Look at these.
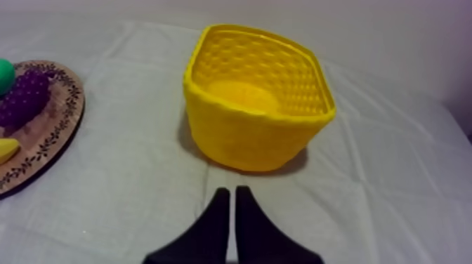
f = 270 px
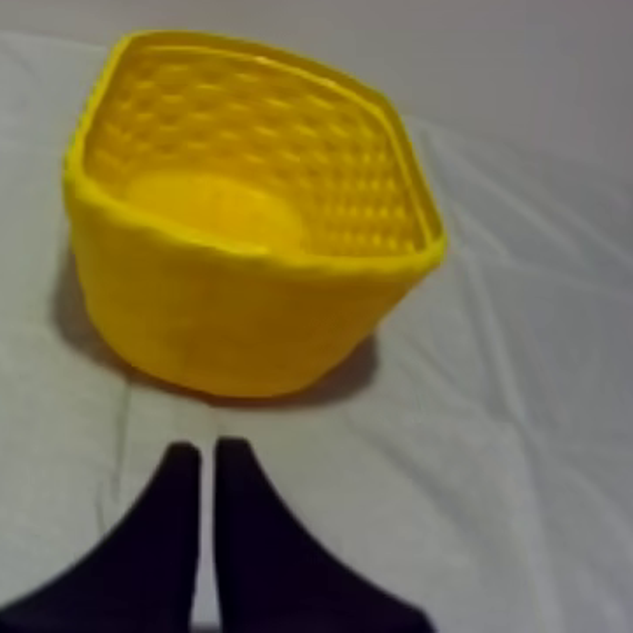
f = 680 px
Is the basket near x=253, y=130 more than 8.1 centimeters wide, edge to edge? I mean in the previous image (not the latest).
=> yes
